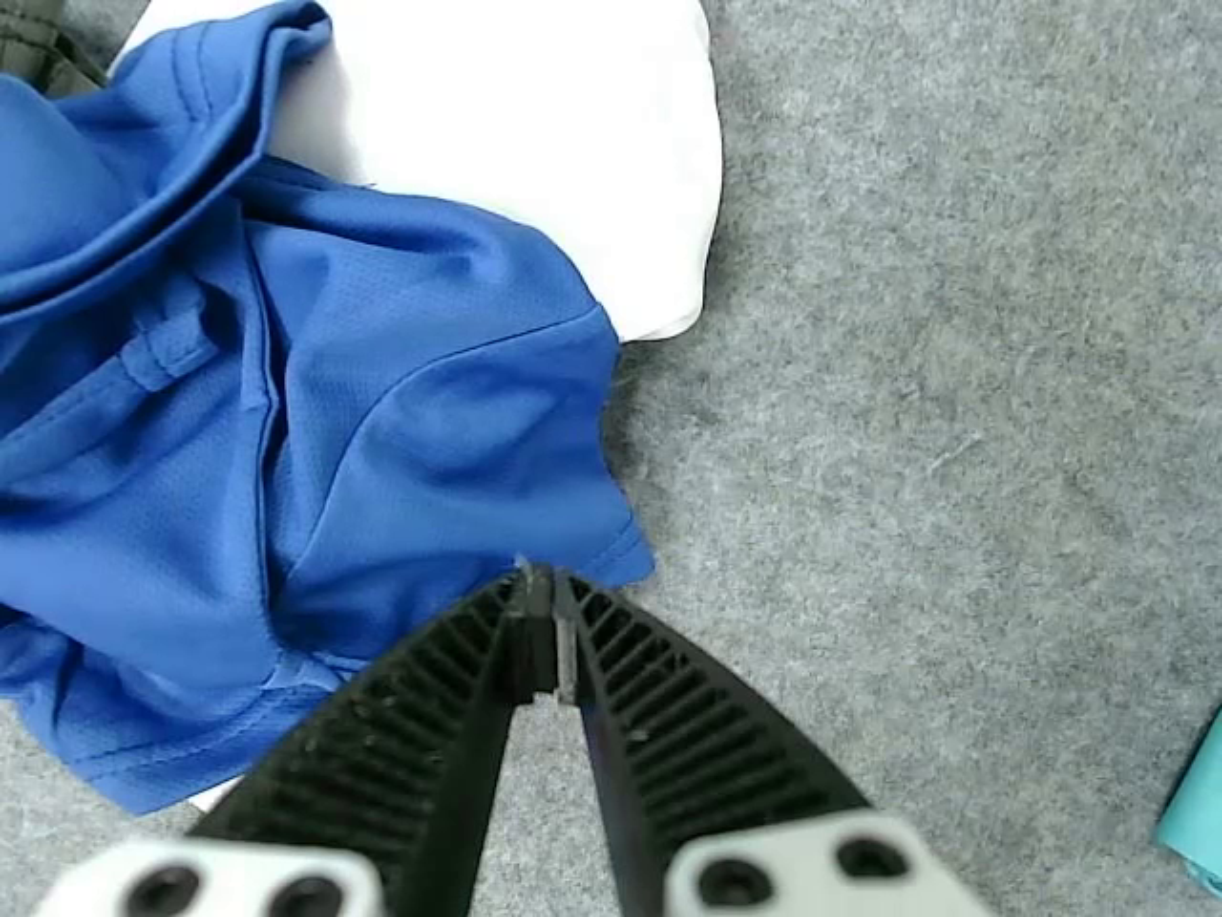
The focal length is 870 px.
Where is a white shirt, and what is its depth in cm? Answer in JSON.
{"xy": [533, 132], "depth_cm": 20.9}
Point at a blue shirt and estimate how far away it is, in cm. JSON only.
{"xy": [287, 438], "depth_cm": 18.5}
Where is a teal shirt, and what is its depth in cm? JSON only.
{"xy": [1196, 810], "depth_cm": 27.0}
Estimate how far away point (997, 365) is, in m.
0.264
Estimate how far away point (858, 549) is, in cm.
27.2
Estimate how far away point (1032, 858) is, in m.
0.284
